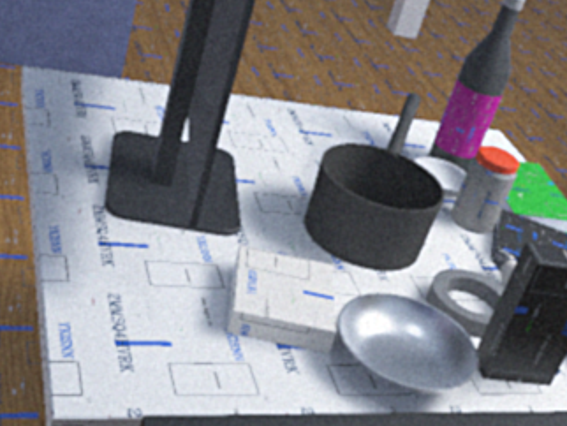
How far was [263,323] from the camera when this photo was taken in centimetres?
101.5

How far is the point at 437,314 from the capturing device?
1.100 meters

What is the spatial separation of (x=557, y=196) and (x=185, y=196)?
632 millimetres

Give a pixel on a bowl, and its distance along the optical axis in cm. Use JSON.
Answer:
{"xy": [407, 344], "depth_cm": 108.2}

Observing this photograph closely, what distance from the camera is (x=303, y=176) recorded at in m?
1.372

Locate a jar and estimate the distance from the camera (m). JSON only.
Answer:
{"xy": [485, 189], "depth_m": 1.320}

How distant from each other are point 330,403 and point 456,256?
1.318 ft

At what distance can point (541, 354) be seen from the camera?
105.9 cm

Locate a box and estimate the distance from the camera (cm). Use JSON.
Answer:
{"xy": [539, 314], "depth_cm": 102.6}

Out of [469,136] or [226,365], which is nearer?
[226,365]

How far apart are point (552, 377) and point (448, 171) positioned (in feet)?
1.558

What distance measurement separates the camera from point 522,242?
4.368 feet

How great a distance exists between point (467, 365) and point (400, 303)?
112 mm

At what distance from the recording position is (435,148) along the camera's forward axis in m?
1.501

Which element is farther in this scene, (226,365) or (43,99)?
(43,99)

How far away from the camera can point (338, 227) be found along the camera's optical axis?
3.900 ft

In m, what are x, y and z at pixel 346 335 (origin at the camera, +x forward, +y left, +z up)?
(1.041, -0.069, -0.135)

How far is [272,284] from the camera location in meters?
1.065

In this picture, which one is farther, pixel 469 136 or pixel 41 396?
pixel 41 396

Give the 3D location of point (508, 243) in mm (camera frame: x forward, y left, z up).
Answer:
(1316, -317, -44)

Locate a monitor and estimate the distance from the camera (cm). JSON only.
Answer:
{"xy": [201, 73], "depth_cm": 112.4}
